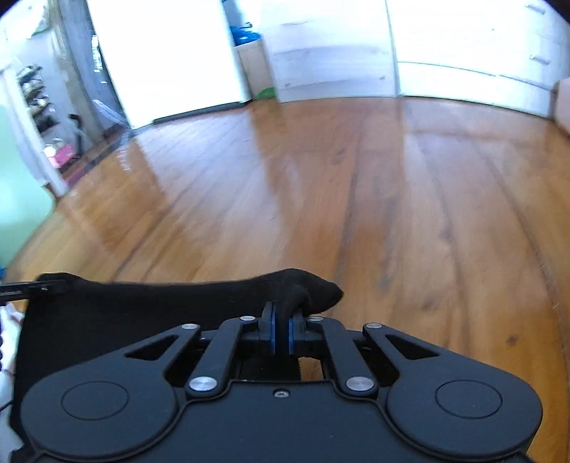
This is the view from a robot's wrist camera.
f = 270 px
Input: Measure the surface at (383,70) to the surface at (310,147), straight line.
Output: about 49.5 cm
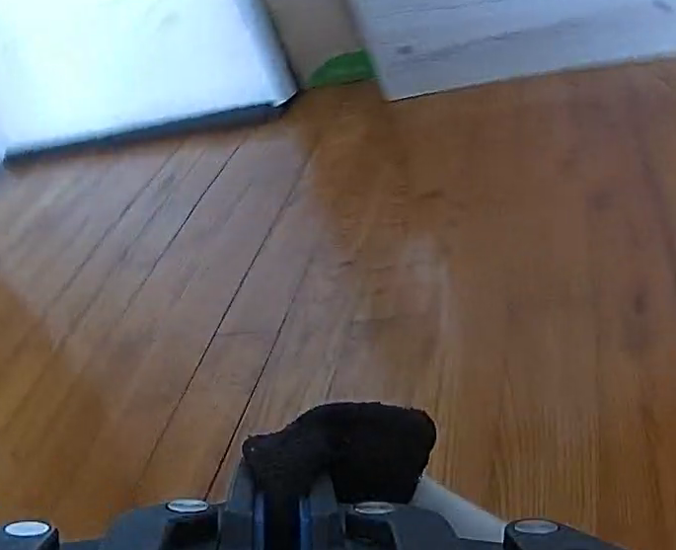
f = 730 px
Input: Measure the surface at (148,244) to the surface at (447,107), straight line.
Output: about 40.3 cm
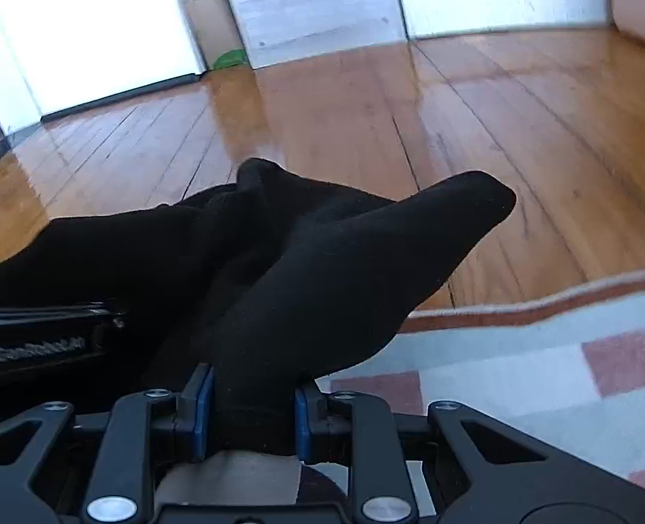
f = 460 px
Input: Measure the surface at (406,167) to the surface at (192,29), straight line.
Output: about 95.3 cm
